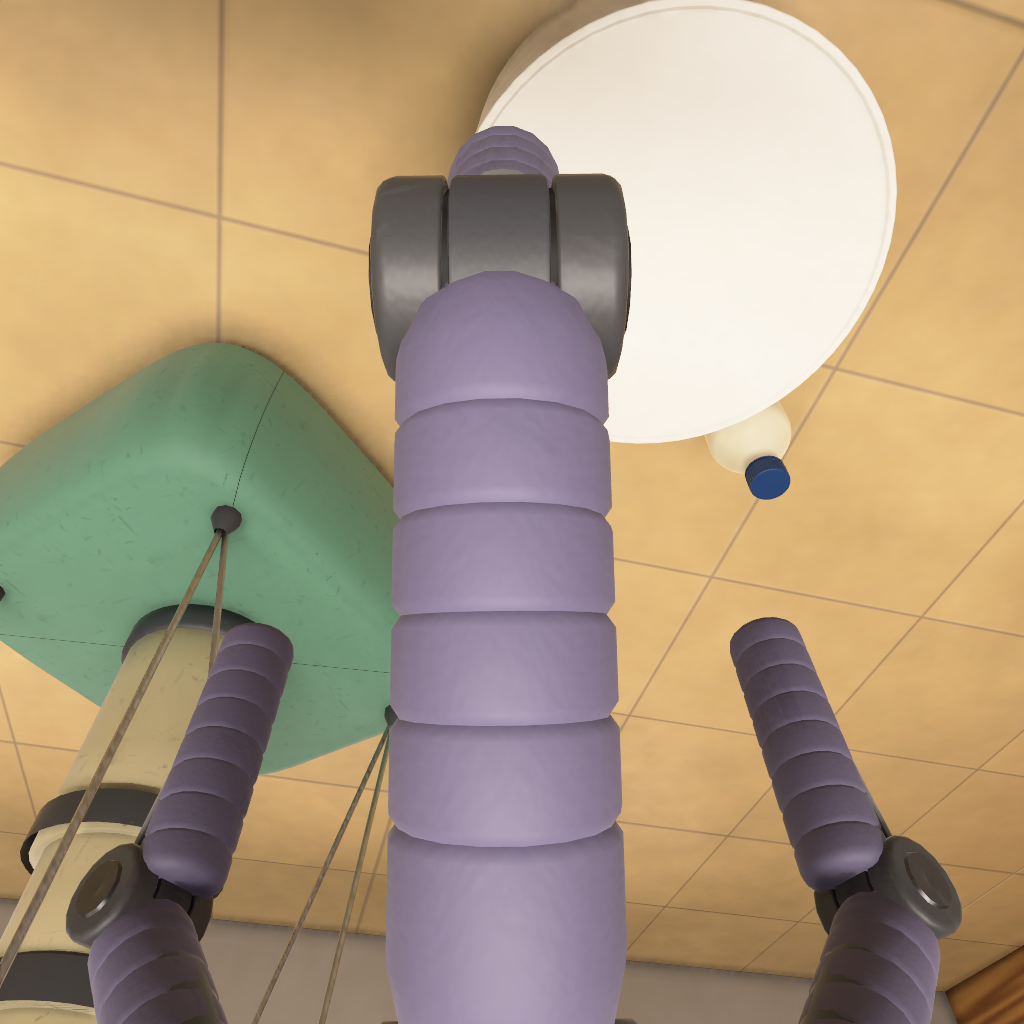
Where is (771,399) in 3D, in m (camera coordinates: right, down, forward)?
(0.217, -0.094, 0.629)

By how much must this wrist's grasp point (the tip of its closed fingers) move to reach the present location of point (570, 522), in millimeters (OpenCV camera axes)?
(4, -2, -91)

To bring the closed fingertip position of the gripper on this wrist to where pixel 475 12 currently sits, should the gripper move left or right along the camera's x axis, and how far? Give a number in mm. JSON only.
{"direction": "left", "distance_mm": 31}

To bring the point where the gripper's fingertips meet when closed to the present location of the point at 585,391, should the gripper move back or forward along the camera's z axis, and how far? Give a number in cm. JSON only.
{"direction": "back", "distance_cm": 8.8}

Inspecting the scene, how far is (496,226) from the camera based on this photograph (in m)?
0.046

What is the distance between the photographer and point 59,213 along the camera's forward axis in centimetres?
74.5

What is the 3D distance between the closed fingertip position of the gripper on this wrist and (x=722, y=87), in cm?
46.5

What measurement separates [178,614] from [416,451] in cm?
66.6

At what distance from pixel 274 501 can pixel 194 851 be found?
0.664 m

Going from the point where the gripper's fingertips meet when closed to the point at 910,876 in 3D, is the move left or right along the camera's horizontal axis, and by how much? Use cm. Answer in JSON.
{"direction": "right", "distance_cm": 5.8}

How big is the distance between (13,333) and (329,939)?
5.172ft

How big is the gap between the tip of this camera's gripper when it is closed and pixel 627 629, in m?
1.036

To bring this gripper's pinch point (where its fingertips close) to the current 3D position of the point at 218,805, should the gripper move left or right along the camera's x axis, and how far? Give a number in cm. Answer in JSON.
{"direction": "left", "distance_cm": 4.6}

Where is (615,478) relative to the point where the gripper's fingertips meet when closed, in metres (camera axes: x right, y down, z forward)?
(0.132, -0.045, 0.823)

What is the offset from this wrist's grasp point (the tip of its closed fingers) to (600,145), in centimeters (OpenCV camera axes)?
(6.0, -24.8, 37.2)

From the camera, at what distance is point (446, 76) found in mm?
670

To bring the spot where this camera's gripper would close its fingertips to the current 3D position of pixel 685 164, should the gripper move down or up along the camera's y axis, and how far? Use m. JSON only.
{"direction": "up", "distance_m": 0.239}

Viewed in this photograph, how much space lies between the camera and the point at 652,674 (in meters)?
1.207

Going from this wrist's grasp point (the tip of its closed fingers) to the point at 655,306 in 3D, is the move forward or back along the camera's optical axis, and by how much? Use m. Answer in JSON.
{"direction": "forward", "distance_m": 0.445}

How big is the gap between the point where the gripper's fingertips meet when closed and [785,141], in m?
0.483
